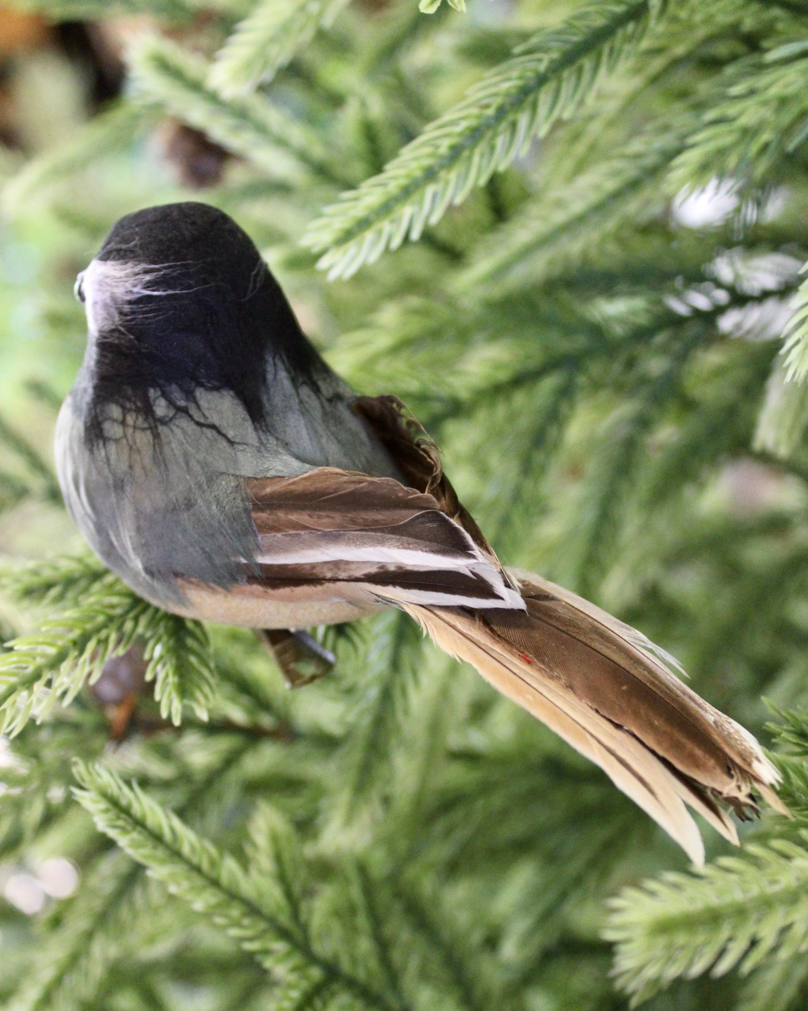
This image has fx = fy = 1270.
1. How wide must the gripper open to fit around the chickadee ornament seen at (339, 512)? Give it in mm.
The chickadee ornament seen at (339, 512): about 50 mm.
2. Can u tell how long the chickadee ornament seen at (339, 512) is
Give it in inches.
It measures roughly 6.6 in.
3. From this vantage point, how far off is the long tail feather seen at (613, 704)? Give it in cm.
I'd say 22.3 cm.
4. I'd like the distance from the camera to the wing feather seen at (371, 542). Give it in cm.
Somewhere near 22.8 cm.
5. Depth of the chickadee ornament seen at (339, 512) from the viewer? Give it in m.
0.230 m or so.
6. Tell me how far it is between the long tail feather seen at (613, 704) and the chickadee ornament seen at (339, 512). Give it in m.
roughly 0.060 m
